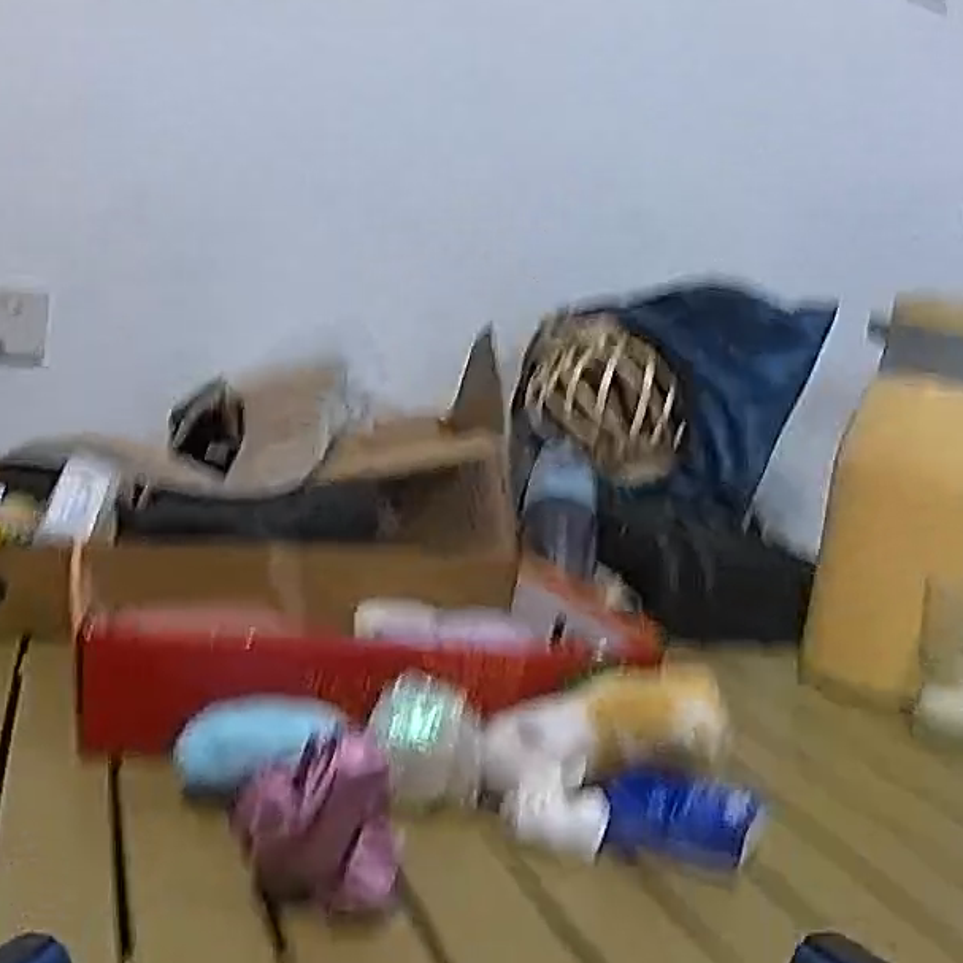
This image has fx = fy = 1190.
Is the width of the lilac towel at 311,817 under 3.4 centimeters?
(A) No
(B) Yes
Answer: A
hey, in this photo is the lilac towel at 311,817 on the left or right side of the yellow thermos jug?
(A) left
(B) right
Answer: A
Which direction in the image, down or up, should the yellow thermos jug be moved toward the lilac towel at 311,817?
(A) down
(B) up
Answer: A
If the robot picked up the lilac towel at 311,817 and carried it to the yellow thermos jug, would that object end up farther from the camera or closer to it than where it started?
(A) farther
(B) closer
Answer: A
